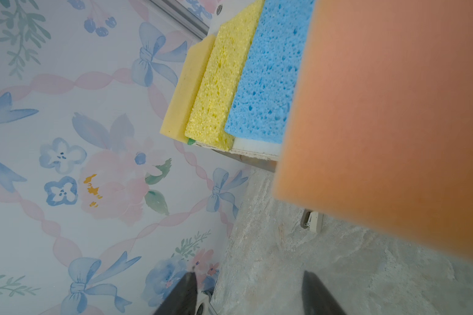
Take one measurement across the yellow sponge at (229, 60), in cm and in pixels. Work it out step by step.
Physical size ≈ 12.2 cm
Edge pixels: (207, 144), (243, 9)
Size in pixels = √((243 − 207)² + (144 − 9)²) = 140 px
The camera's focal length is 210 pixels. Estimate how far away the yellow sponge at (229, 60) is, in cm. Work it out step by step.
Distance from the camera = focal length × physical size / size in pixels = 210 × 12.2 / 140 = 18.3 cm
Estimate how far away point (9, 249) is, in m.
0.415
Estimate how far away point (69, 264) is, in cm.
48.0
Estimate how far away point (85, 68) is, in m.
0.451
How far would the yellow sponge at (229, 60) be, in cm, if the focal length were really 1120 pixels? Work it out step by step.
Distance from the camera = focal length × physical size / size in pixels = 1120 × 12.2 / 140 = 97.6 cm
